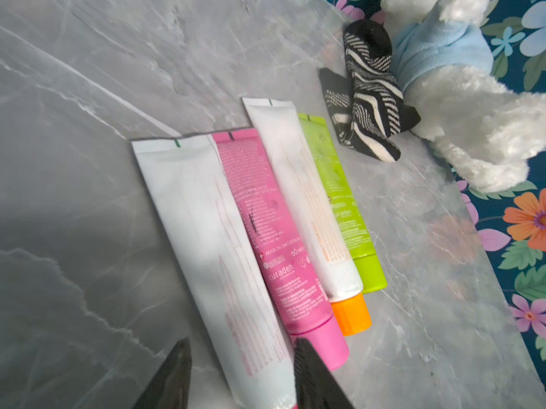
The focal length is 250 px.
Input: If I put my fingers on the left side of the striped sock at pixel (366, 99), from the camera's view, are they between the striped sock at pixel (366, 99) and the white plush bear?
Output: no
Input: Does dragging the white plush bear leftward take it away from the middle of the image?
Output: no
